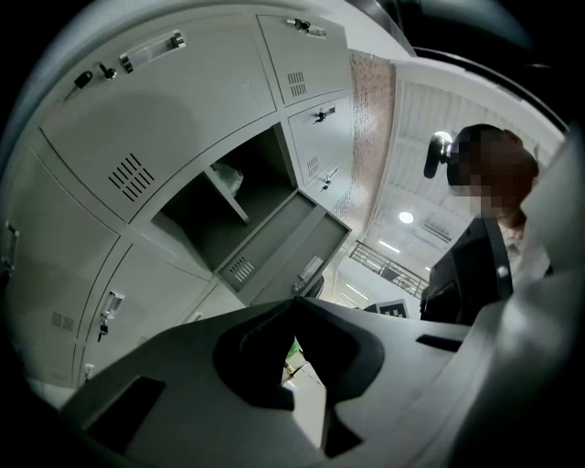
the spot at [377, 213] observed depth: 489 centimeters.
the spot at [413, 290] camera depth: 367 centimeters.
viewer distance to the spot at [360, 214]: 354 centimeters.
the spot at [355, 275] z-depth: 453 centimeters.
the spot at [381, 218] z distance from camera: 485 centimeters.
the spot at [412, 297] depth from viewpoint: 351 centimeters.
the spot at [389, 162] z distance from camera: 326 centimeters.
